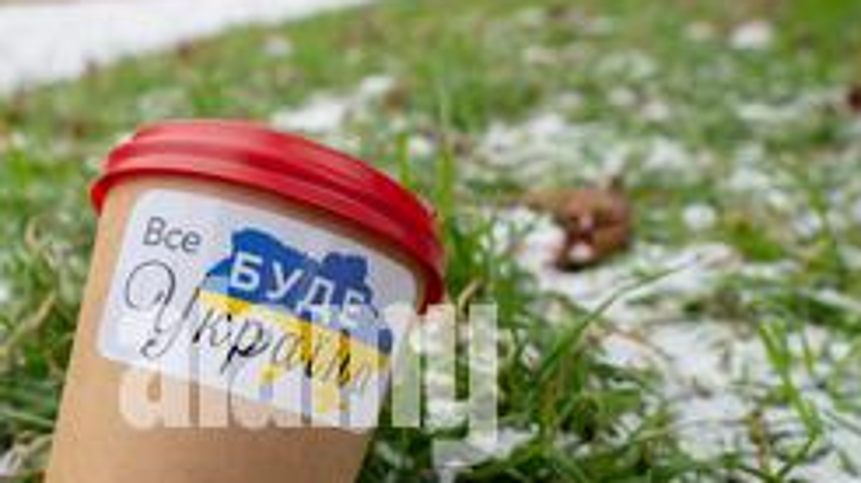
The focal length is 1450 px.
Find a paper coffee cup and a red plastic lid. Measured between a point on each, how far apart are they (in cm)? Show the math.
Paper coffee cup: pixel (222, 390), depth: about 29.4 cm
Red plastic lid: pixel (285, 180), depth: about 28.5 cm
Offset in the image plane: about 4.3 cm
Depth offset = 29.4 - 28.5 = 0.9 cm
Straight-line distance = sqrt(offset in the image plane^2 + depth offset^2) = sqrt(4.3^2 + 0.9^2) = 4.4 cm
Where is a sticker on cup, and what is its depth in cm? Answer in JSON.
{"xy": [257, 309], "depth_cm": 29.0}
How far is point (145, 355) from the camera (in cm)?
29.9
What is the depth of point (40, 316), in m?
0.416
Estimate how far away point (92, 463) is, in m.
0.312
